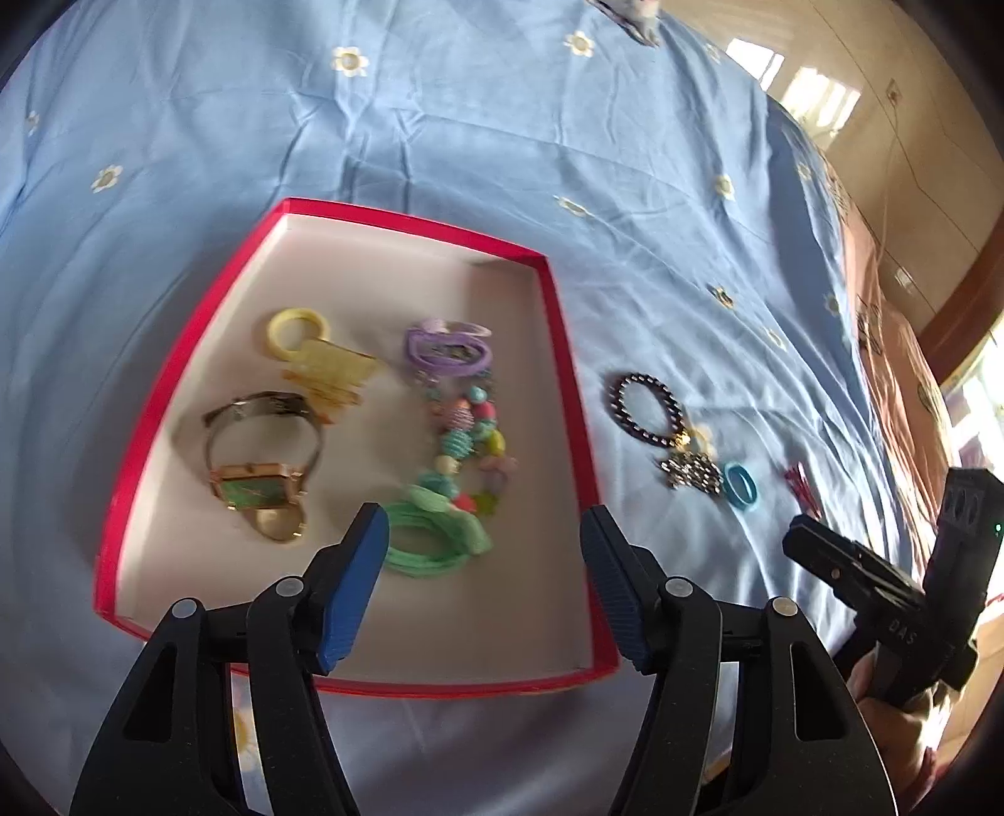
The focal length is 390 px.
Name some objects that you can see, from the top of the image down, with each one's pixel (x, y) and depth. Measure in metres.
yellow ring band: [281, 318]; 0.200 m
purple hair tie: [458, 354]; 0.217 m
colorful bead bracelet: [450, 361]; 0.212 m
black beaded bracelet: [678, 437]; 0.251 m
red hair clip: [795, 477]; 0.265 m
wristwatch: [269, 496]; 0.137 m
green hair tie: [464, 535]; 0.161 m
red-rimmed white box: [524, 615]; 0.157 m

